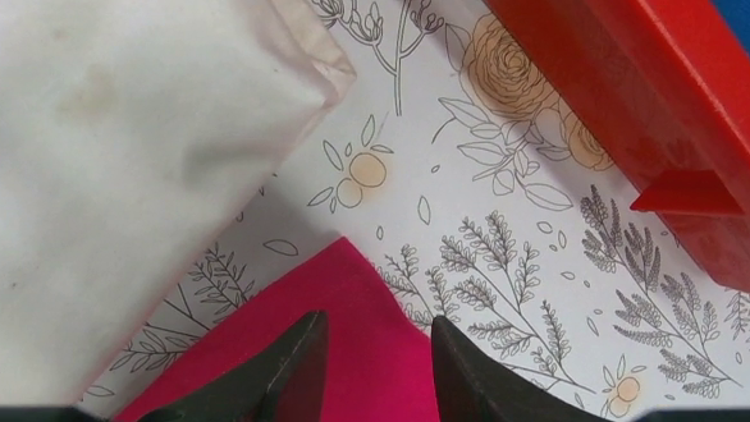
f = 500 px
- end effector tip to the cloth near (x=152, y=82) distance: 8.6 centimetres.
